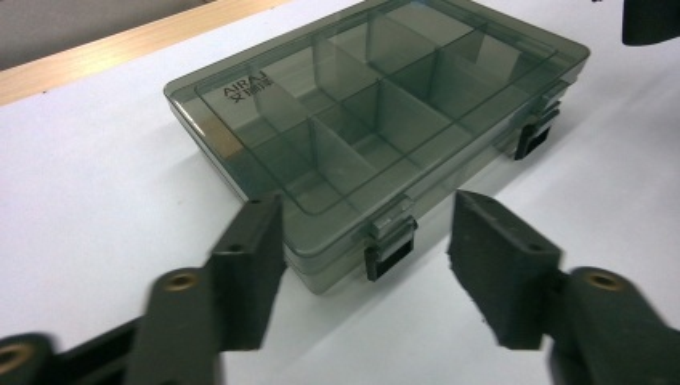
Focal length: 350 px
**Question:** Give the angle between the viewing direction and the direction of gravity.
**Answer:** roughly 37°

